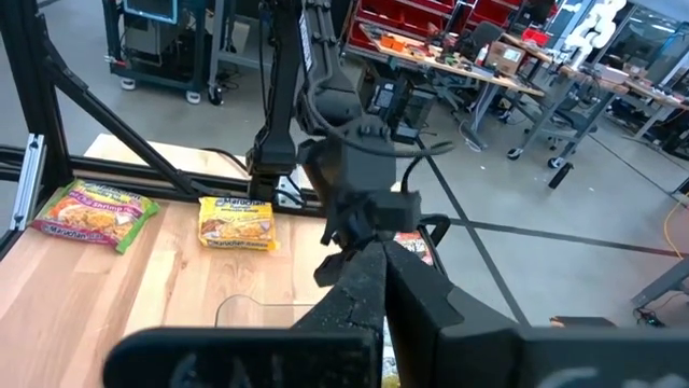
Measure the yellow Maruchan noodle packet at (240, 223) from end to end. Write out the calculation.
Real span ≈ 13.2 cm
Edge pixels: (199, 221), (273, 225)
Apparent span = √((273 − 199)² + (225 − 221)²) = 74 px
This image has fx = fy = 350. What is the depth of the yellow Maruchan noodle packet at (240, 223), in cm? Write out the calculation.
Distance = focal length × real span / apparent span = 350 × 13.2 / 74 = 62.4 cm
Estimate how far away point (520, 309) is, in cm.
196.8
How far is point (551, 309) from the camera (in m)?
2.049
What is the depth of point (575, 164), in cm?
409.1
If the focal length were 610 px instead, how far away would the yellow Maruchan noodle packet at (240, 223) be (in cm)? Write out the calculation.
Distance = focal length × real span / apparent span = 610 × 13.2 / 74 = 108.8 cm
